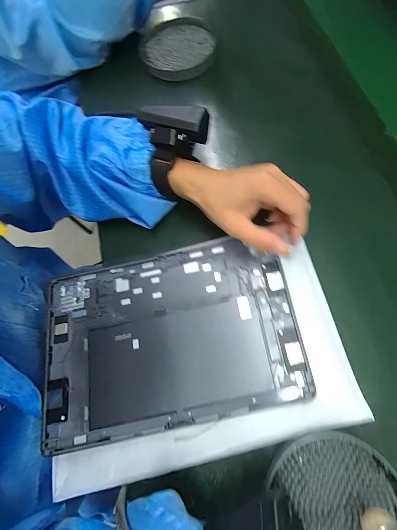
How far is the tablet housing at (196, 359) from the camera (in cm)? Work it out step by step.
Opposite edges: (43, 400), (302, 340)
Real size ≈ 27.3 cm
Size in the image = sqrt((302 - 43)^2 + (400 - 340)^2) = 266 px
Focal length ≈ 260 px
Distance from the camera = focal length * real size / size in the image = 260 * 27.3 / 266 = 26.7 cm
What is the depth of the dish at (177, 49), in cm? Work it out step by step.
Opposite edges: (138, 48), (216, 48)
Real size ≈ 11.8 cm
Size in the image = 216 - 138 = 78 px
Distance from the camera = focal length * real size / size in the image = 260 * 11.8 / 78 = 39.3 cm
